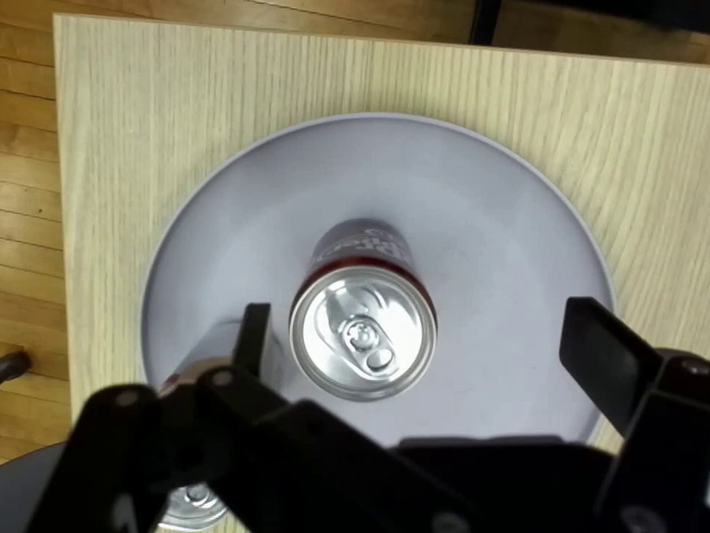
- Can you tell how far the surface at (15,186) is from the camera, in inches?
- roughly 39.5 inches
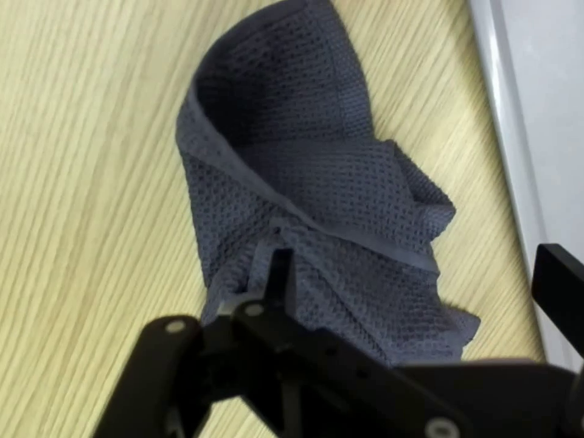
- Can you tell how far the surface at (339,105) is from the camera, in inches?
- roughly 9.4 inches
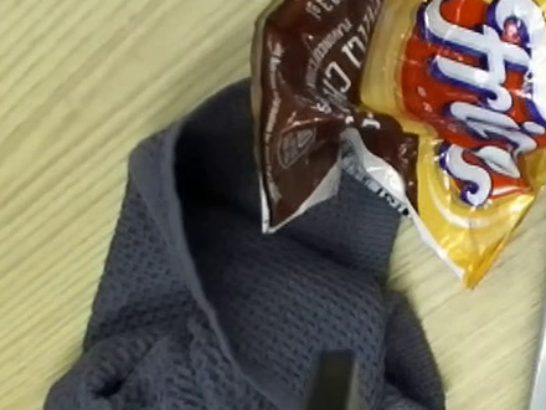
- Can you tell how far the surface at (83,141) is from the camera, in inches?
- roughly 15.2 inches
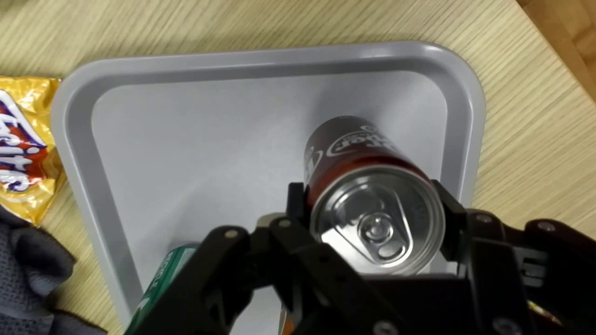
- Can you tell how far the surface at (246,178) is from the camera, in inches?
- roughly 10.9 inches
